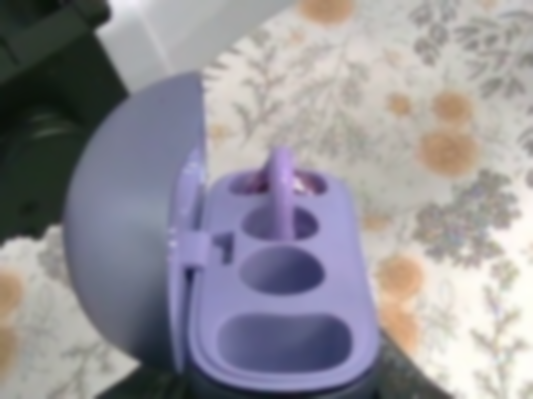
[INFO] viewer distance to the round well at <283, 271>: 12 cm.
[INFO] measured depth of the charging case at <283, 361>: 10 cm.
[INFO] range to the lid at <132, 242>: 10 cm.
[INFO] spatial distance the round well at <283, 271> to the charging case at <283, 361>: 2 cm.
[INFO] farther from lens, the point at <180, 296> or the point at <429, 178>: The point at <429, 178>.
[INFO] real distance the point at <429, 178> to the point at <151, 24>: 29 cm.
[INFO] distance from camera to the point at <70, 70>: 24 cm.
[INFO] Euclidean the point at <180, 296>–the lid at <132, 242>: 1 cm.
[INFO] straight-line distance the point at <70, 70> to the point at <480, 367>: 29 cm.
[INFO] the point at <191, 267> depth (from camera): 11 cm.
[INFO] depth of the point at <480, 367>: 41 cm.
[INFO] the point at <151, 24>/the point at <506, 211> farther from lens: The point at <506, 211>.
